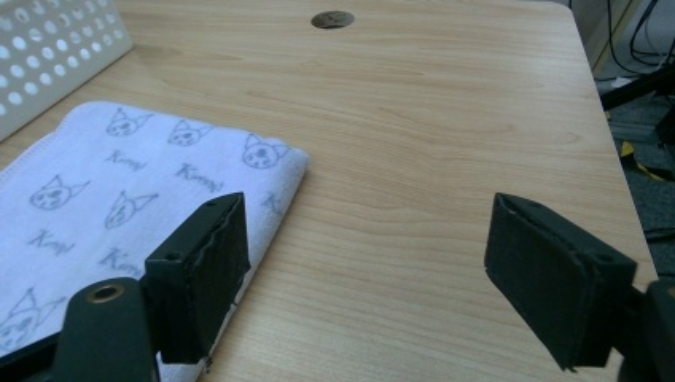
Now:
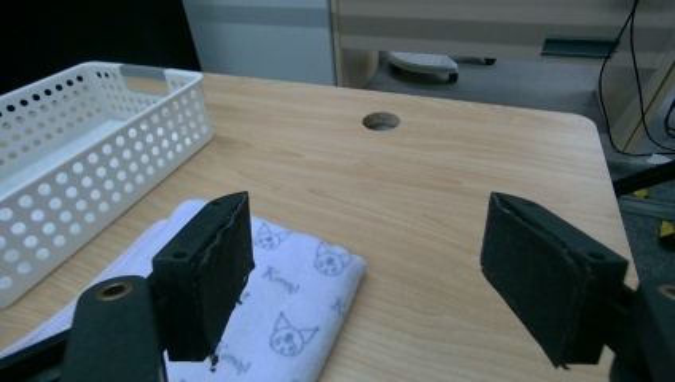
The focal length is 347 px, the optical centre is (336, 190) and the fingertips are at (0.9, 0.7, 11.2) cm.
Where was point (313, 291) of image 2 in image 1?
[240, 187]
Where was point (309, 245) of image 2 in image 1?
[237, 139]
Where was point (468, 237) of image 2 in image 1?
[430, 127]
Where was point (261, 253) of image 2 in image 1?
[175, 150]
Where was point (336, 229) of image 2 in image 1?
[276, 129]
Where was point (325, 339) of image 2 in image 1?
[255, 239]
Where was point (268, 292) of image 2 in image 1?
[182, 191]
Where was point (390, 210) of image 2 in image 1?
[341, 106]
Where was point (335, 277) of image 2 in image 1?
[267, 170]
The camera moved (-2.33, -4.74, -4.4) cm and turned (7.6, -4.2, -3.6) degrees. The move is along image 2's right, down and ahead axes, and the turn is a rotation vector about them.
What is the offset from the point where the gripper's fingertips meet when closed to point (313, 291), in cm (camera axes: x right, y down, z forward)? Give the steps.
Match in image 1: (240, 187)
Lens distortion: small
With the camera's turn undone = (240, 187) rotated by (-7.6, 4.2, 3.6) degrees = (265, 228)
Parallax in y = 228 − 291 = -63 px
Pixels from centre = 228 − 190 = 38 px
Depth = (focal length × move down − pixels from centre × move ahead) / parallax = (347 × (-4.74) − 38 × (-4.4)) / (-63) = (-1644.78 − (-167.2)) / (-63) = -1477.58 / (-63) = 23.5 cm
Right of the camera = (x − centre x) × depth / focal length = (313 − 336) × 23.5 / 347 = -1.6 cm
Down from the camera = (y − centre y) × depth / focal length = (291 − 190) × 23.5 / 347 = 6.8 cm
Offset = (right, down, depth) − fingertips = (-1.6, 6.8, 23.5) − (0.9, 0.7, 11.2) = (-2.5, 6.1, 12.3) cm
Would closing now pinch that exact spot? no
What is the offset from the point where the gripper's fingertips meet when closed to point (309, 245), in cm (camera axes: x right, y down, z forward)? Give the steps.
Match in image 1: (237, 139)
Lens distortion: small
With the camera's turn undone = (237, 139) rotated by (-7.6, 4.2, 3.6) degrees = (267, 181)
Parallax in y = 181 − 245 = -64 px
Pixels from centre = 181 − 190 = -9 px
Depth = (focal length × move down − pixels from centre × move ahead) / parallax = (347 × (-4.74) − (-9) × (-4.4)) / (-64) = (-1644.78 − 39.6) / (-64) = -1684.38 / (-64) = 26.3 cm
Right of the camera = (x − centre x) × depth / focal length = (309 − 336) × 26.3 / 347 = -2.0 cm
Down from the camera = (y − centre y) × depth / focal length = (245 − 190) × 26.3 / 347 = 4.2 cm
Offset = (right, down, depth) − fingertips = (-2.0, 4.2, 26.3) − (0.9, 0.7, 11.2) = (-2.9, 3.5, 15.1) cm
Would closing now pinch that exact spot? no
